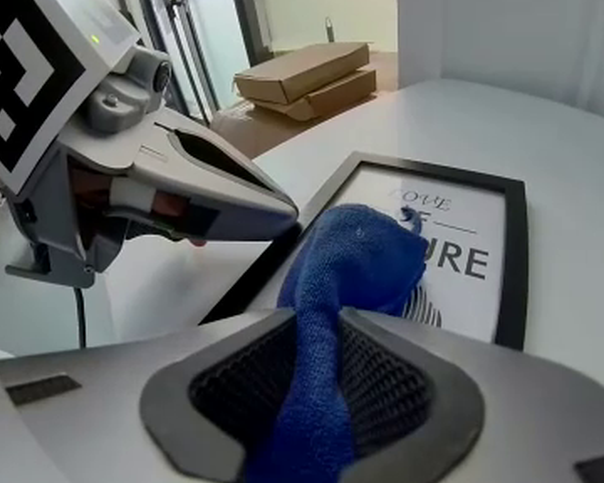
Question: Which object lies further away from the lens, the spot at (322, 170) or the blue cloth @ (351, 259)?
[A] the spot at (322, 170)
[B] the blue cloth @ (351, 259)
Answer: A

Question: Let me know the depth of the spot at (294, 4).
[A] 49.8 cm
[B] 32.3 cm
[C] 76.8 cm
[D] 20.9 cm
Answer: C

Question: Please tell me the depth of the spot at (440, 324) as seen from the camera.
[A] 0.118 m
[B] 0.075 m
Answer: A

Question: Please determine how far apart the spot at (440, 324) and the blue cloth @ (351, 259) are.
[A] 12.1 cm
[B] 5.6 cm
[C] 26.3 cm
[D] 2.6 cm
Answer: B

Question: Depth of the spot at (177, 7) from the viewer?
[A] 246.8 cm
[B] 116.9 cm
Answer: B

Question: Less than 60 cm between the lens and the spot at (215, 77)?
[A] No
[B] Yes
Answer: A

